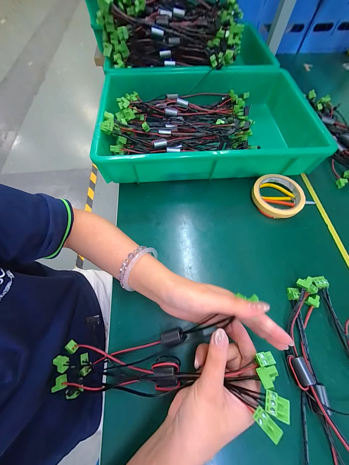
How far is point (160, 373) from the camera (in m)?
0.185
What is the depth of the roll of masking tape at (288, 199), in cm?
33.8
